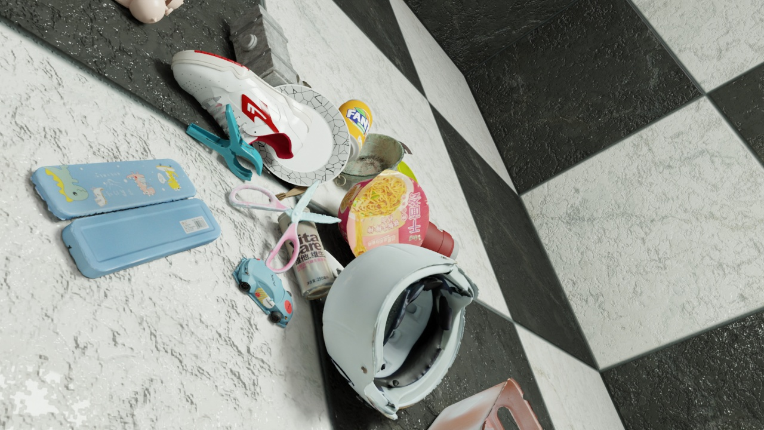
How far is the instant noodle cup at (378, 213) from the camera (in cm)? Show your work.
Edges: (338, 213), (429, 213)
Real span ≈ 16.9 cm
Span in pixels = 429 - 338 = 91 px
Focal length ≈ 550 px
Depth = focal length × real span / span in pixels = 550 × 16.9 / 91 = 102.1 cm
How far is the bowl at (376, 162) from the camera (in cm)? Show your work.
Edges: (385, 135), (347, 187)
Real span ≈ 13.8 cm
Span in pixels = √((385 - 347)² + (187 - 135)²) = 64 px
Depth = focal length × real span / span in pixels = 550 × 13.8 / 64 = 118.6 cm
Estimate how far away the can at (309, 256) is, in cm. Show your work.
Edges: (285, 213), (316, 299)
Real span ≈ 13.9 cm
Span in pixels = √((316 - 285)² + (299 - 213)²) = 91 px
Depth = focal length × real span / span in pixels = 550 × 13.9 / 91 = 84.0 cm
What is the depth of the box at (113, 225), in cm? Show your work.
Edges: (63, 242), (201, 200)
Real span ≈ 16.4 cm
Span in pixels = √((201 - 63)² + (242 - 200)²) = 144 px
Depth = focal length × real span / span in pixels = 550 × 16.4 / 144 = 62.6 cm
